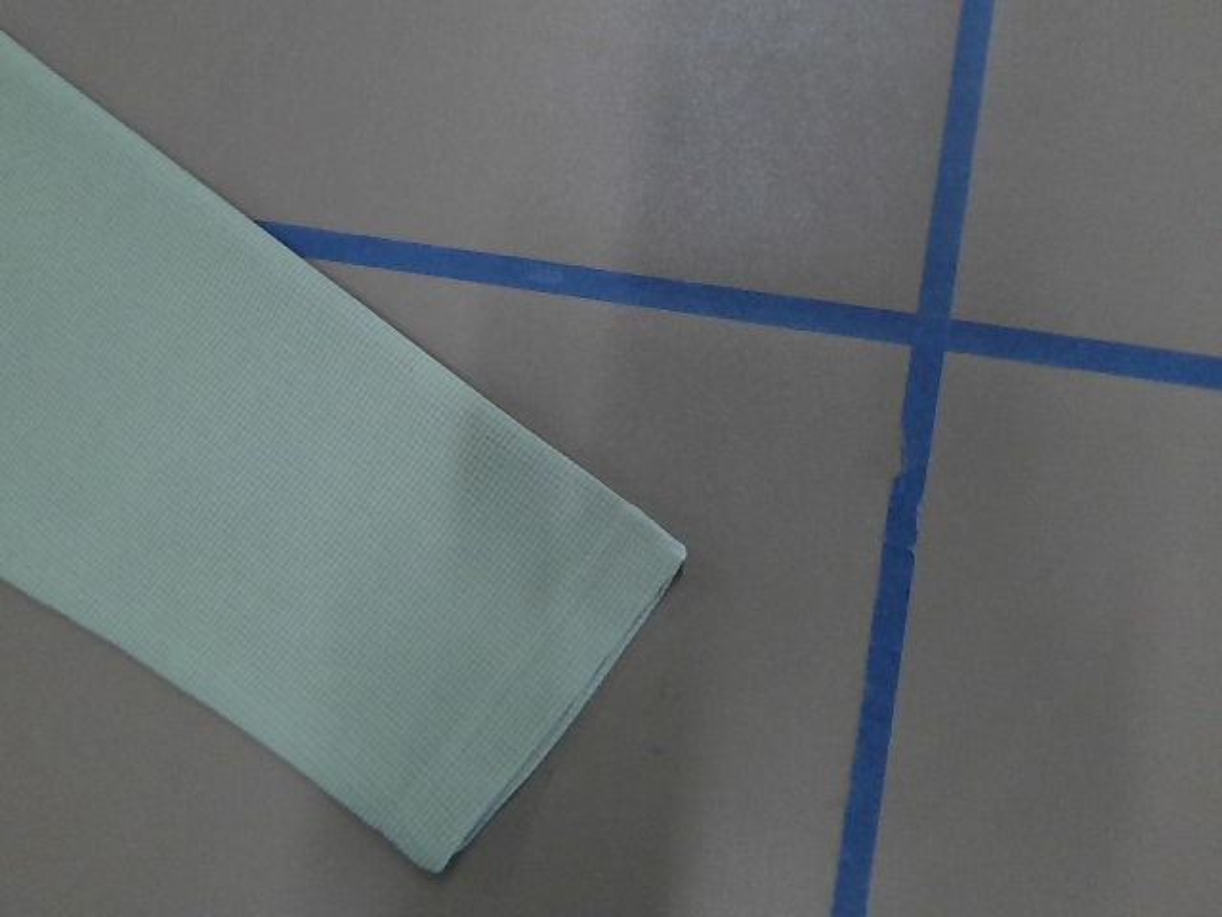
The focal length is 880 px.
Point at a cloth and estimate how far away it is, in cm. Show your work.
Pixel: (252, 488)
Edge pixels: (95, 631), (347, 294)
Span in the image = sqrt((347 - 95)^2 + (631 - 294)^2) = 421 px
Real span: about 13.3 cm
Depth = focal length * real span / span in the image = 880 * 13.3 / 421 = 27.8 cm
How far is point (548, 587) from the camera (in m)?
0.272
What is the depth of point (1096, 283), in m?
0.269
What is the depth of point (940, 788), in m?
0.262
